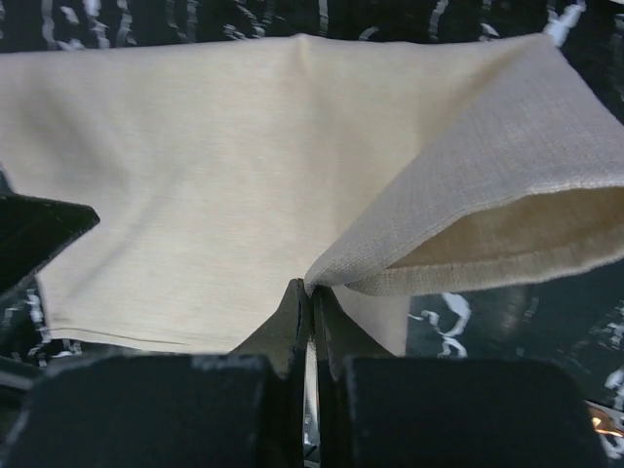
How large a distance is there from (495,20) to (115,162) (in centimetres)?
28.0

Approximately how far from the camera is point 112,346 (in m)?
0.355

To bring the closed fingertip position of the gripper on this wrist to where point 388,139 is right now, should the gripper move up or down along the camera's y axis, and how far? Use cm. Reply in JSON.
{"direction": "up", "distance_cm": 8.5}

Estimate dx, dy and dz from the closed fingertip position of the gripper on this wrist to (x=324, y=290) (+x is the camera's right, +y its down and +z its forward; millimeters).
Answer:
(5, -2, -20)

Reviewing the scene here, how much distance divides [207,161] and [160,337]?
16.8 cm

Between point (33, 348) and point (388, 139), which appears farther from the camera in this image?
point (33, 348)

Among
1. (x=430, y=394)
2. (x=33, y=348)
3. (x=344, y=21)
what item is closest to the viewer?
(x=430, y=394)

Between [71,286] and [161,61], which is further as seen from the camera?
[71,286]

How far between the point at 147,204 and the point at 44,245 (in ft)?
0.282

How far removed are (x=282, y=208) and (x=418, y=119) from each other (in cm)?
11.2

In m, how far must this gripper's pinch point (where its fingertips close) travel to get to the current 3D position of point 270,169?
0.146

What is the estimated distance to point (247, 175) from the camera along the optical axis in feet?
0.916

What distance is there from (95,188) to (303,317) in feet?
0.899

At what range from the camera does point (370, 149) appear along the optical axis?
0.258m

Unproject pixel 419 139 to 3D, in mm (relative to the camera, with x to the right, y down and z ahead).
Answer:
(68, -65, 251)

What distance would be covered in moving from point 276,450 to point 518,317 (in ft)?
0.889

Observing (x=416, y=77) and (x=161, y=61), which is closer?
(x=416, y=77)

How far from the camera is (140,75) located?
0.270 meters

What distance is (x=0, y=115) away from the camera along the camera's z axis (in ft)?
0.984

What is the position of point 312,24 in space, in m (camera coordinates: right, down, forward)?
(-0.002, -0.135, 0.241)

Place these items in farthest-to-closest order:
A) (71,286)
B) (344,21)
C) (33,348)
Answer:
(33,348)
(71,286)
(344,21)

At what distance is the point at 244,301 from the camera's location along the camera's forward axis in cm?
31.3

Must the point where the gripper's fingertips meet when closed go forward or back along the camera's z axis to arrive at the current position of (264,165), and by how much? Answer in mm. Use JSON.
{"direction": "forward", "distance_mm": 125}

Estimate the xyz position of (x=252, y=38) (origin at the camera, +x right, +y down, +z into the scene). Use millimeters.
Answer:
(-42, -132, 250)

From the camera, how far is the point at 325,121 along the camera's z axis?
258 millimetres

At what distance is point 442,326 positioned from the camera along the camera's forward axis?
0.289 m

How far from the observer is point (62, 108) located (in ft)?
0.947
